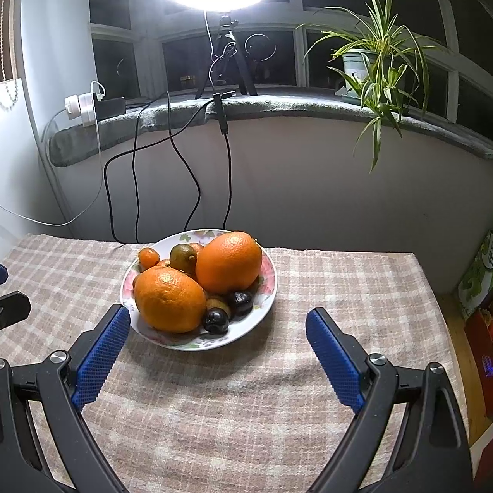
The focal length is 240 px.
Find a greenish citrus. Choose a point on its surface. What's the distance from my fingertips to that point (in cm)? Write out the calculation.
Where the fingertips would meet: pixel (218, 309), depth ≈ 12.9 cm
Greenish citrus: pixel (183, 257), depth ≈ 25.4 cm
Forward = object depth − fingertip depth = 25.4 − 12.9 = 12.5 cm
Right of the fingertips ≈ -3.6 cm
Down from the fingertips ≈ -2.2 cm
Straight-line distance = √(forward² + right² + down²) = √(12.5² + (-3.6)² + (-2.2)²) = 13.2 cm
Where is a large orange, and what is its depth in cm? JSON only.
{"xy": [170, 301], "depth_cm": 19.5}
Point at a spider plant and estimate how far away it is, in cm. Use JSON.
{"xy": [380, 76], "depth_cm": 18.8}
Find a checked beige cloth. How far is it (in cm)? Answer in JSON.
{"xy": [214, 405], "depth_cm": 17.8}
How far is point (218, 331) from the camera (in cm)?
21.0
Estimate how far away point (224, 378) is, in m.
0.20
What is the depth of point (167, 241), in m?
0.32
